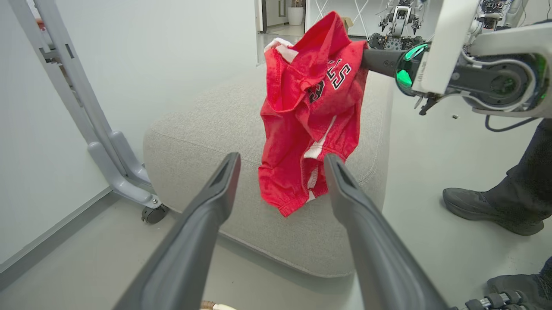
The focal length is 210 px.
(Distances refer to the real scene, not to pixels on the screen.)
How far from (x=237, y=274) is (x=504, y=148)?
132.8 centimetres

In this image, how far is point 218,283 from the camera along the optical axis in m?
0.505

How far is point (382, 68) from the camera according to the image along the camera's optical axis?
0.720ft

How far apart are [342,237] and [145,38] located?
80.9cm

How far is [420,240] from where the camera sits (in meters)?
0.605

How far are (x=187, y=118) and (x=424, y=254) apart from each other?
719mm

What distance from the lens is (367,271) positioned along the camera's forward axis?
0.062 m

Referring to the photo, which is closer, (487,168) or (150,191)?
(150,191)

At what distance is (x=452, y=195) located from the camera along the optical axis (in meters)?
0.681

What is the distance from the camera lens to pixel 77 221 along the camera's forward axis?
2.092 ft

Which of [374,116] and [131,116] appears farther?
[131,116]

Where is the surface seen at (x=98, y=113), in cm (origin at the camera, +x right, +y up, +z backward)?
(-51.9, 9.7, -59.8)

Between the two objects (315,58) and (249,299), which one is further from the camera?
(249,299)

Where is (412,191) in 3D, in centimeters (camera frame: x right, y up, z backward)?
(49.8, -16.4, -76.1)

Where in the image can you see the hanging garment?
[302,128]

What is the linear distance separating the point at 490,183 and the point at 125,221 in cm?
132.4

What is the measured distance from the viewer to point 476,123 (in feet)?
3.873

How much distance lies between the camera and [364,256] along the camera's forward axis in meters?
0.065
